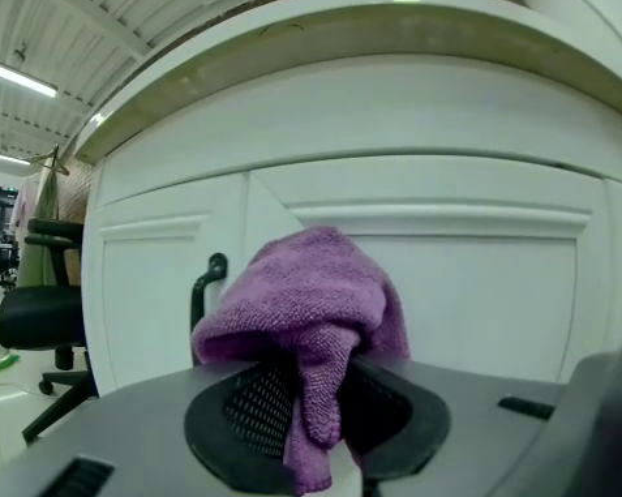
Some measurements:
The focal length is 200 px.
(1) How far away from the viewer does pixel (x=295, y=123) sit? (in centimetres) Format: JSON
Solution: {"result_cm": 13.1}
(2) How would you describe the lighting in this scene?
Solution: Bright indoor lighting
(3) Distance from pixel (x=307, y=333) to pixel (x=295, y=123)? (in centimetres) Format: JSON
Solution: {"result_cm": 13.9}
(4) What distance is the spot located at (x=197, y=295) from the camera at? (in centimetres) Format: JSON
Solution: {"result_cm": 11.9}
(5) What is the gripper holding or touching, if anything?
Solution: It is holding a bunched purple cloth.
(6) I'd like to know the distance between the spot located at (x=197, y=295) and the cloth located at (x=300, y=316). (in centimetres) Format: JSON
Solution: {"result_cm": 8.3}
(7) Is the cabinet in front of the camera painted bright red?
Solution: No, the cabinet is white.
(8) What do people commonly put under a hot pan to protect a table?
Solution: A trivet
